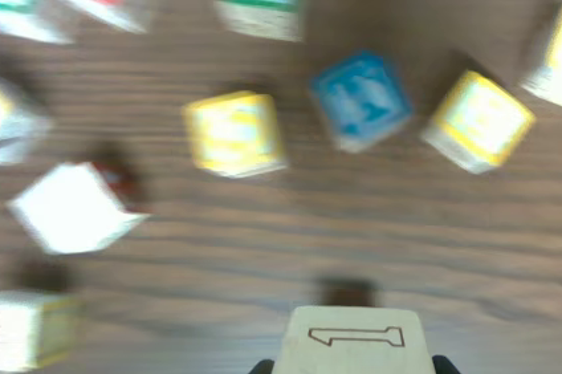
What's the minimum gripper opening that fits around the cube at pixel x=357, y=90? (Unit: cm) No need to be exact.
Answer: 4 cm or so.
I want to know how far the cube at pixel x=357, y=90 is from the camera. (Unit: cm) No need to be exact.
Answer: That's 19 cm.
